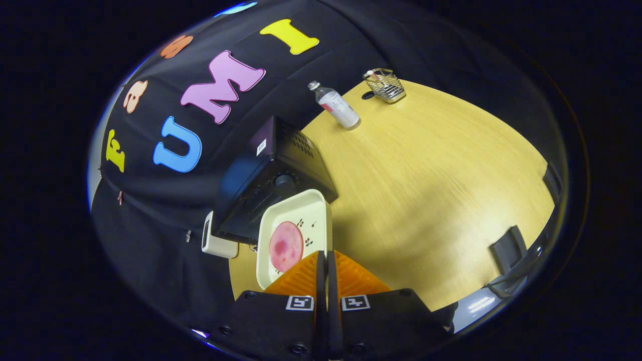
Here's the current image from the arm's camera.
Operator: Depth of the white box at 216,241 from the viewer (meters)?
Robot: 0.549m
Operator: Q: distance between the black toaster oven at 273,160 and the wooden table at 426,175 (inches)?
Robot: 10.9in
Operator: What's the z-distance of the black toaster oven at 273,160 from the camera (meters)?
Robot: 0.253m
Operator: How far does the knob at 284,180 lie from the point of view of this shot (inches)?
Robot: 10.7in
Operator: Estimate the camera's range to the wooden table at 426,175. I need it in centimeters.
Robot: 27.2cm
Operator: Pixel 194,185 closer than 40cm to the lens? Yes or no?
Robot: no
